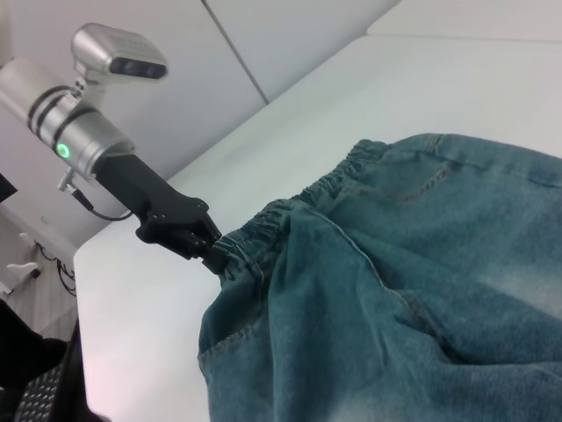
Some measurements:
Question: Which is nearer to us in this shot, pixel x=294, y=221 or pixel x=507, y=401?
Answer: Pixel x=507, y=401.

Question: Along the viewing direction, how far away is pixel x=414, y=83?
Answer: Roughly 62.8 centimeters.

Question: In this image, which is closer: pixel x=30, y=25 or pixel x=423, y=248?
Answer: Pixel x=423, y=248.

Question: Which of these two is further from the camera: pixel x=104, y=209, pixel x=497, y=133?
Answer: Pixel x=104, y=209.

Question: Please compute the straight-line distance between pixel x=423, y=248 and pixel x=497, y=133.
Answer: Roughly 14.2 centimeters.

